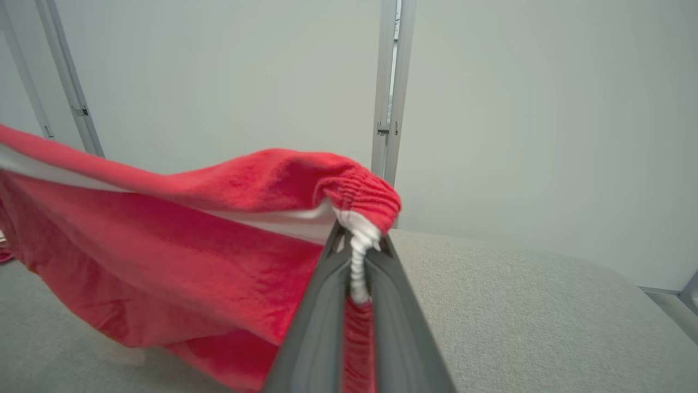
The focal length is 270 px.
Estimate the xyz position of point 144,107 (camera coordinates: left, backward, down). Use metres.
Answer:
(0.615, -0.794, -0.267)

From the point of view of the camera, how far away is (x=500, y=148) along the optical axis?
0.663 meters

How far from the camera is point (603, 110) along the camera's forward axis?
58.2cm

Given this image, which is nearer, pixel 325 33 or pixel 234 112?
pixel 325 33

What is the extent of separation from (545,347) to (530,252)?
20.1 cm

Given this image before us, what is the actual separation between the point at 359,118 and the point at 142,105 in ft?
2.180

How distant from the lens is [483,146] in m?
0.669

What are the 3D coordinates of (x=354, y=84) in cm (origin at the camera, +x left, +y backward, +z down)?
(-1.6, -66.5, -27.6)

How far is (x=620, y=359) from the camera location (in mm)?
258

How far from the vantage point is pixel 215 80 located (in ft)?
2.375

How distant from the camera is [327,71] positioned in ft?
2.174

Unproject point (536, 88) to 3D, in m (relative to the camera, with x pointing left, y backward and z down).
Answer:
(-0.426, -0.594, -0.243)

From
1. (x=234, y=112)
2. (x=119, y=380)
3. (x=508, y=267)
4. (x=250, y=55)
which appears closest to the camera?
(x=119, y=380)

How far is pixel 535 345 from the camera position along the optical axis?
26.9 centimetres

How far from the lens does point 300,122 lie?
0.730 metres

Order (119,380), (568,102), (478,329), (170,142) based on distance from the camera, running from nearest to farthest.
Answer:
(119,380)
(478,329)
(568,102)
(170,142)

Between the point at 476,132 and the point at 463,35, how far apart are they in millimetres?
222

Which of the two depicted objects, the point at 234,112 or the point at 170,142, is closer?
the point at 234,112

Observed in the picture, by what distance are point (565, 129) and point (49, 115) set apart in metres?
1.399

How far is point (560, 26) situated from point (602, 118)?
23.0 centimetres

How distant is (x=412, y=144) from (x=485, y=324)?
0.499m

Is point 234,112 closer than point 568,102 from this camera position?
No

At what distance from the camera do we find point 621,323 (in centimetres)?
30.1
